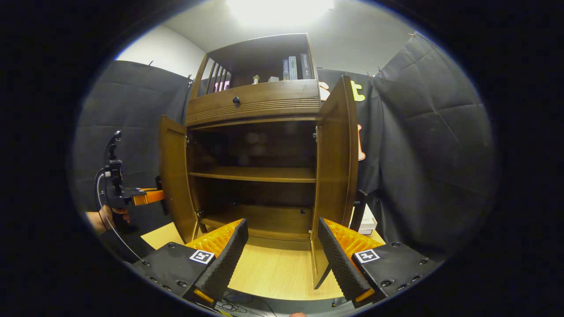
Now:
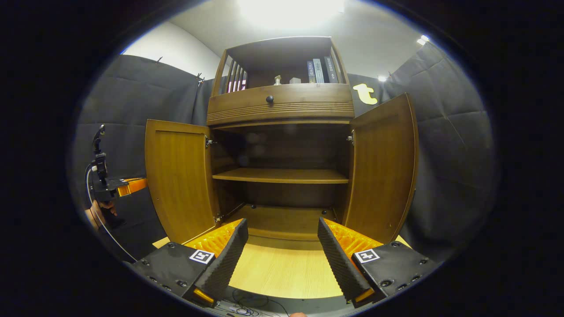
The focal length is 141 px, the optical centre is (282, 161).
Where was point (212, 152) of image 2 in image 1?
[193, 151]
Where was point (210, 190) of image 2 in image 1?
[191, 188]
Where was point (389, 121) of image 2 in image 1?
[335, 113]
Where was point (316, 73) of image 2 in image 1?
[290, 70]
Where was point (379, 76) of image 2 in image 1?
[369, 73]
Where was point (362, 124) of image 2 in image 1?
[321, 119]
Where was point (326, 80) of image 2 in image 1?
[299, 77]
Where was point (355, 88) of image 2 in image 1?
hidden
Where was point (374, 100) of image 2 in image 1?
[362, 97]
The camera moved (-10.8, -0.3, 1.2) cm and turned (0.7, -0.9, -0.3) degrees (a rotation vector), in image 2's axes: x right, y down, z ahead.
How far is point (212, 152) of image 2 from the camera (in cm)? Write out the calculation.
In image 1: (193, 151)
Lens distortion: too large to triangulate
Depth by eye ≈ 52.4 cm
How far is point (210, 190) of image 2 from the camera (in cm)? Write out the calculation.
In image 1: (191, 188)
Lens distortion: too large to triangulate
Depth by eye ≈ 52.0 cm
